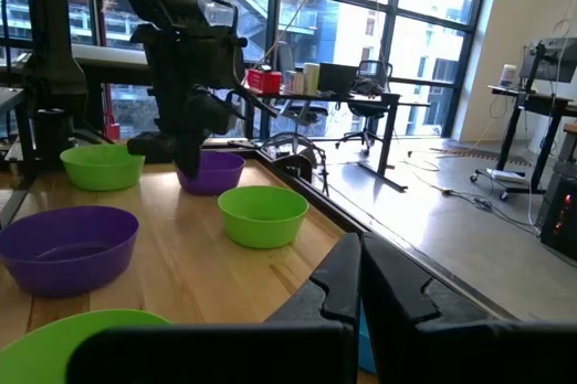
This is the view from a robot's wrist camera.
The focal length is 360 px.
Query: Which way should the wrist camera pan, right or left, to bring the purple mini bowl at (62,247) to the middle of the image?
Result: left
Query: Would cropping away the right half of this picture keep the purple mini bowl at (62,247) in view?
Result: yes
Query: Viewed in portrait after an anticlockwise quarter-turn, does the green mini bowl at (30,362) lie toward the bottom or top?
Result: bottom
